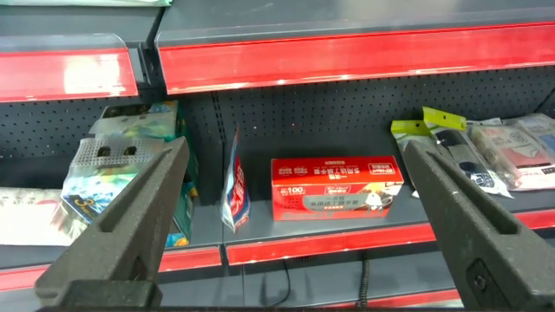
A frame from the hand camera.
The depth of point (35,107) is 61.5cm.
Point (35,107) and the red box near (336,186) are 66.4cm apart.
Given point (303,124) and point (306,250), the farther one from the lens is point (303,124).
